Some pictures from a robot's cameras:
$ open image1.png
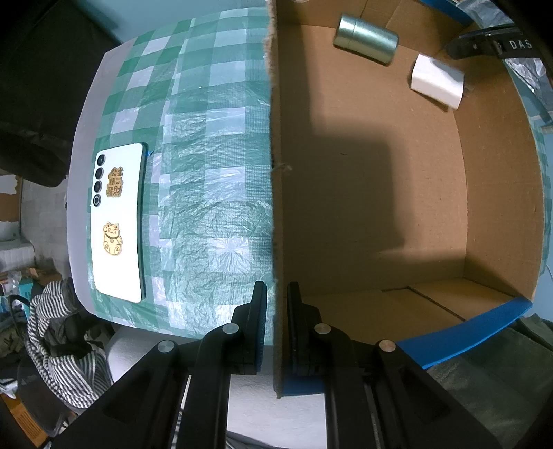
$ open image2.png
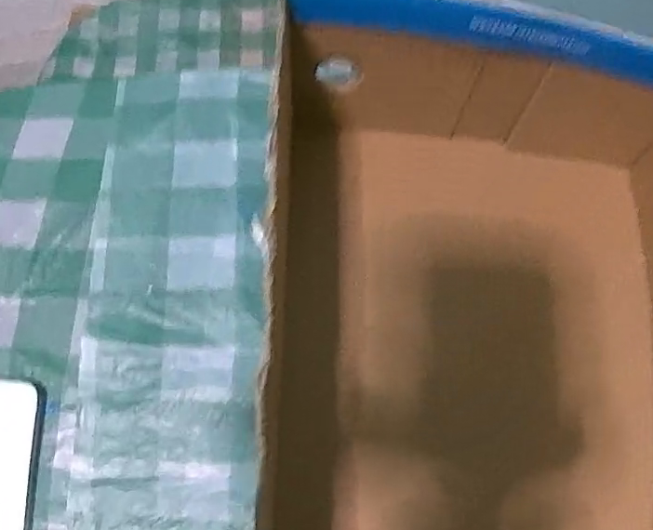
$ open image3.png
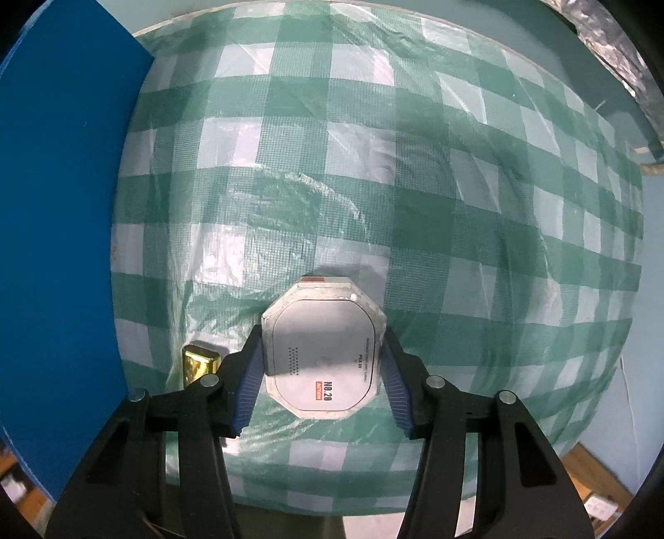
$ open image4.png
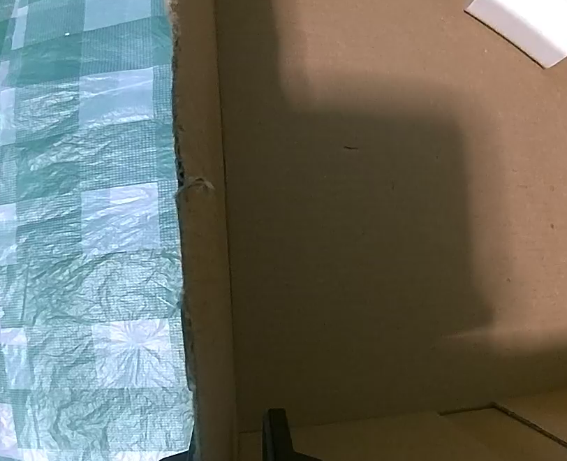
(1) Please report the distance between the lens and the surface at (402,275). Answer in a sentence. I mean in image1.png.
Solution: The surface at (402,275) appears at a camera distance of 17.1 cm.
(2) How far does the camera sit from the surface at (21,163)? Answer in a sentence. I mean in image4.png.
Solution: Looking through the camera, the surface at (21,163) is about 17.2 cm away.
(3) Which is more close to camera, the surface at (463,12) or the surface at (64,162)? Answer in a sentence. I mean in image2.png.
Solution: Looking at the surface at (463,12) and the surface at (64,162), what sits nearer the lens is the surface at (463,12).
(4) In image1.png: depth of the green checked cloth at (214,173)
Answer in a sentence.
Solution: The distance from the camera to the green checked cloth at (214,173) is 16.7 cm.
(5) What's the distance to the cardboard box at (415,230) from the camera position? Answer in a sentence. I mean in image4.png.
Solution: The distance from the camera to the cardboard box at (415,230) is 18.4 cm.
